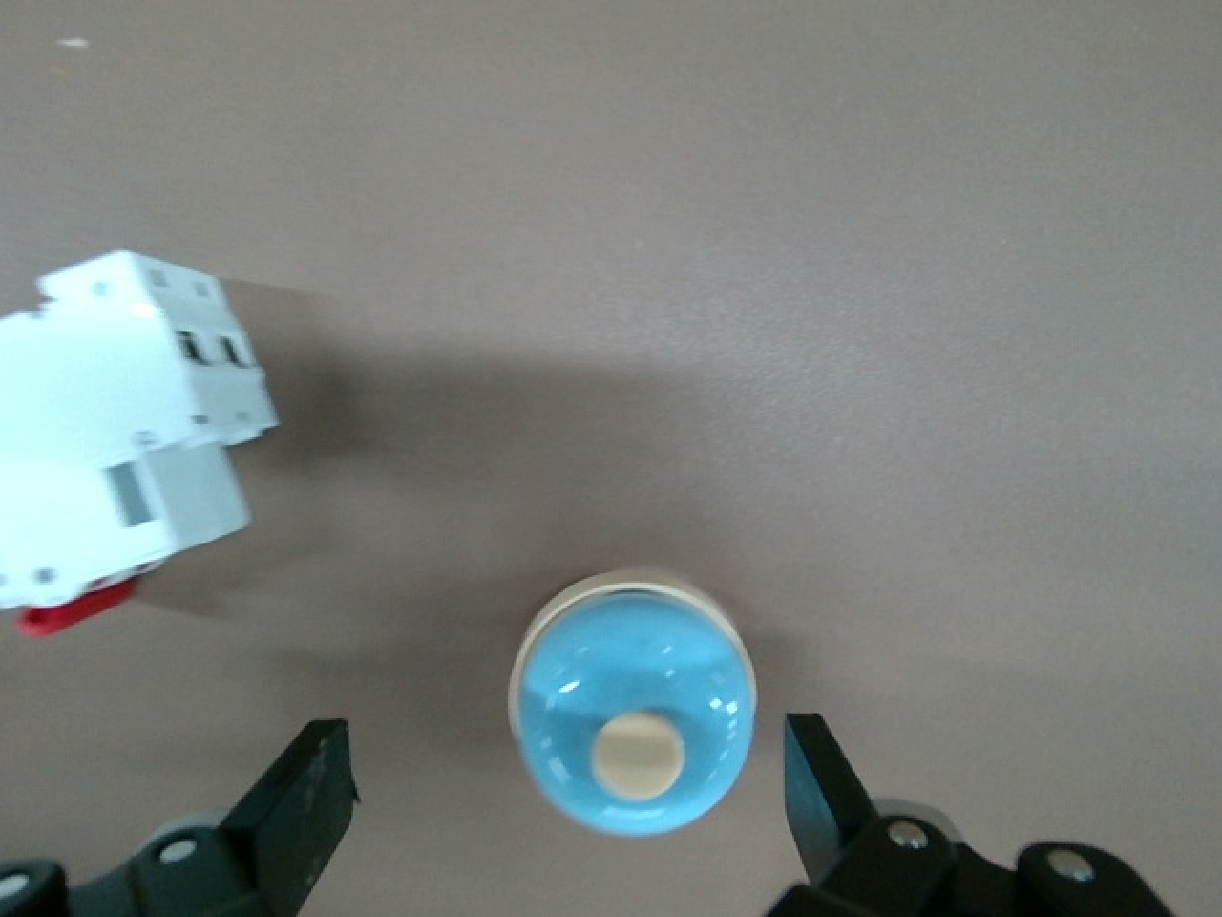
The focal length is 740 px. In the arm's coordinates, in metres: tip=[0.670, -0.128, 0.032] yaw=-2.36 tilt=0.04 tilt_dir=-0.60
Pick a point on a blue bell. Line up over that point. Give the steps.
Blue bell: at (632, 703)
Spot straight below the gripper: (568, 716)
Gap right in the picture ≈ 0.015 m
Gap up in the picture ≈ 0.004 m
Picture right, in the arm's axes = (cos(yaw), sin(yaw)) = (cos(-2.36), sin(-2.36)) = (-0.710, -0.704)
Picture up, in the arm's axes = (-sin(yaw), cos(yaw)) = (0.704, -0.710)
Move = gap right × picture right + gap up × picture up = 0.015 × (-0.710, -0.704) + 0.004 × (0.704, -0.710) = (-0.008, -0.013) m
New position = tip + move = (0.670, -0.128) + (-0.008, -0.013) = (0.662, -0.141) m
Distance to move = √((-0.008)² + (-0.013)²) = 0.015 m
Lined up before the move (within 0.02 m)? 0.015 < 0.02, so yes
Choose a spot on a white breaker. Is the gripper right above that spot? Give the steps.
White breaker: at (119, 440)
Spot straight below the gripper: (568, 716)
Gap right in the picture ≈ -0.098 m
Gap up in the picture ≈ 0.066 m
Picture right, in the arm's axes = (cos(yaw), sin(yaw)) = (cos(-2.36), sin(-2.36)) = (-0.710, -0.704)
Picture up, in the arm's axes = (-sin(yaw), cos(yaw)) = (0.704, -0.710)
Move = gap right × picture right + gap up × picture up = -0.098 × (-0.710, -0.704) + 0.066 × (0.704, -0.710) = (0.116, 0.022) m
New position = tip + move = (0.670, -0.128) + (0.116, 0.022) = (0.786, -0.106) m
Distance to move = √(0.116² + 0.022²) = 0.118 m
Lined up (within 0.02 m)? 0.118 ≥ 0.02, so no
